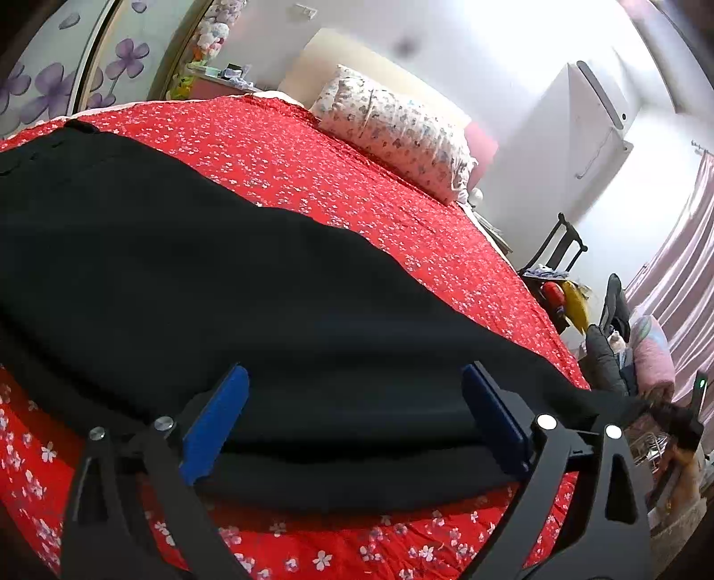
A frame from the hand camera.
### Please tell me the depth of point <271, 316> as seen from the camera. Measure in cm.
15.8

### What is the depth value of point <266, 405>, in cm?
12.5

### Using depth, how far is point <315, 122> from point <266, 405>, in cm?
128.9

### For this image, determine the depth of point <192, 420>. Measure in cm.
6.7

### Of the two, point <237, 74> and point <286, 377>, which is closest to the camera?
point <286, 377>

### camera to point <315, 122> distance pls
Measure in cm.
108.6

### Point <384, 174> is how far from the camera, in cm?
95.1

